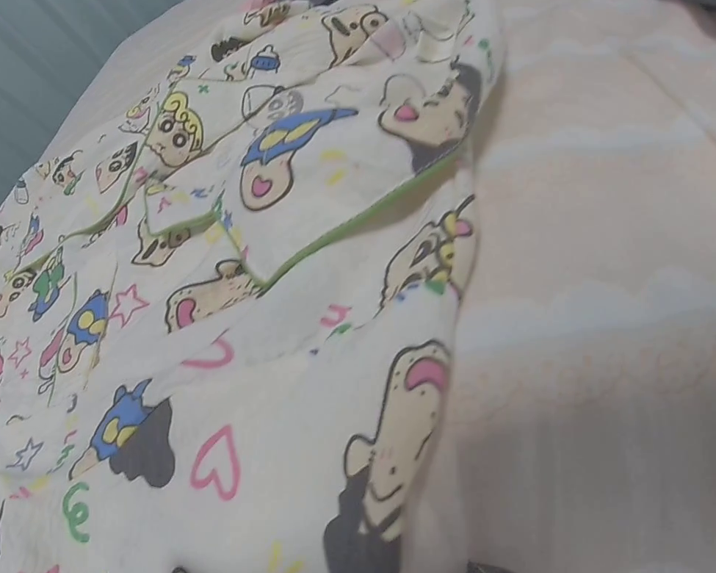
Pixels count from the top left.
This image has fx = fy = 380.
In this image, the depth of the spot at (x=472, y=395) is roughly 4.0 inches.
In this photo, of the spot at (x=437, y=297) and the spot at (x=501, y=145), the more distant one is the spot at (x=501, y=145).
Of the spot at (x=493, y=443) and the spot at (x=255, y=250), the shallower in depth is the spot at (x=493, y=443).
